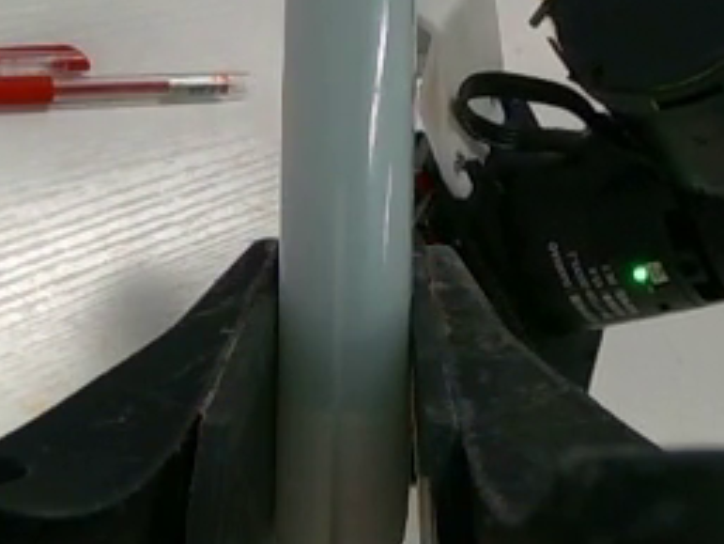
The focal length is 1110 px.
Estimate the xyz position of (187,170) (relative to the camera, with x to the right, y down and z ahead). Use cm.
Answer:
(-6.8, -4.0, 43.1)

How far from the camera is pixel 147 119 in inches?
16.99

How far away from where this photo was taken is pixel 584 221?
304 mm

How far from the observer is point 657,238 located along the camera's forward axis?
295 mm

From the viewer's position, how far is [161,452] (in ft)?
0.261

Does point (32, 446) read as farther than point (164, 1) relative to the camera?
No

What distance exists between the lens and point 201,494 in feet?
0.224

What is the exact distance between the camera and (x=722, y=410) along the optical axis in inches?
19.87

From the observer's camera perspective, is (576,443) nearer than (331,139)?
Yes

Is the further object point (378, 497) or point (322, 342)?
point (322, 342)

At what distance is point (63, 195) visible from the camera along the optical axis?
0.404m

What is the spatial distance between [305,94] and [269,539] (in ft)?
0.173

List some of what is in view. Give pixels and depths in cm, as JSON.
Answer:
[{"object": "thin red pen", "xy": [66, 94], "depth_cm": 41.9}, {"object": "pale green marker", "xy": [347, 100], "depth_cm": 11.5}]

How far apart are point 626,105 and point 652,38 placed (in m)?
0.015

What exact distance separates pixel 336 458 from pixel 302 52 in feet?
0.137

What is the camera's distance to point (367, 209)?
4.57 inches

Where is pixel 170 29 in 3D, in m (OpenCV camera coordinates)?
(-0.079, -0.100, 0.451)
